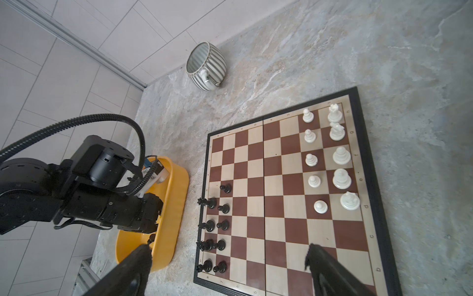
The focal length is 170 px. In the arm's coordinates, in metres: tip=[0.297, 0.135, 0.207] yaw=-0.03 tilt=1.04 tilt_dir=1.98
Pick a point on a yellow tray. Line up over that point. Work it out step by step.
Yellow tray: pixel (171, 190)
Where the gripper would land: (301, 245)
Gap right in the image: about -0.245 m
Gap up in the image: about 0.102 m
Image right, in the arm's axes = (cos(yaw), sin(yaw)) = (cos(-0.03), sin(-0.03)) = (1.000, -0.030)
Image up, in the arm's axes = (-sin(yaw), cos(yaw)) = (0.030, 1.000)
Move = gap right * image right + gap up * image up = -0.245 * (1.000, -0.030) + 0.102 * (0.030, 1.000) = (-0.242, 0.109) m
Target = tip + move = (0.297, 0.135) + (-0.242, 0.109) = (0.055, 0.244) m
Length of the move = sqrt((-0.242)^2 + 0.109^2) = 0.265 m
Lined up already (within 0.02 m)? 0.265 >= 0.02, so no
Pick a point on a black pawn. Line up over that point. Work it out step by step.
Black pawn: pixel (222, 225)
Where the gripper would land: (301, 245)
Gap right in the image: about -0.127 m
Gap up in the image: about 0.030 m
Image right, in the arm's axes = (cos(yaw), sin(yaw)) = (cos(-0.03), sin(-0.03)) = (1.000, -0.030)
Image up, in the arm's axes = (-sin(yaw), cos(yaw)) = (0.030, 1.000)
Move = gap right * image right + gap up * image up = -0.127 * (1.000, -0.030) + 0.030 * (0.030, 1.000) = (-0.126, 0.034) m
Target = tip + move = (0.297, 0.135) + (-0.126, 0.034) = (0.171, 0.169) m
Length of the move = sqrt((-0.126)^2 + 0.034^2) = 0.131 m
Lined up already (within 0.02 m)? 0.131 >= 0.02, so no
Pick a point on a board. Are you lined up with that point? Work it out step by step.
Board: pixel (257, 151)
Where the gripper would land: (301, 245)
Gap right in the image: about -0.051 m
Gap up in the image: about 0.148 m
Image right, in the arm's axes = (cos(yaw), sin(yaw)) = (cos(-0.03), sin(-0.03)) = (1.000, -0.030)
Image up, in the arm's axes = (-sin(yaw), cos(yaw)) = (0.030, 1.000)
Move = gap right * image right + gap up * image up = -0.051 * (1.000, -0.030) + 0.148 * (0.030, 1.000) = (-0.047, 0.150) m
Target = tip + move = (0.297, 0.135) + (-0.047, 0.150) = (0.250, 0.285) m
Length of the move = sqrt((-0.047)^2 + 0.150^2) = 0.157 m
Lined up (within 0.02 m)? 0.157 >= 0.02, so no
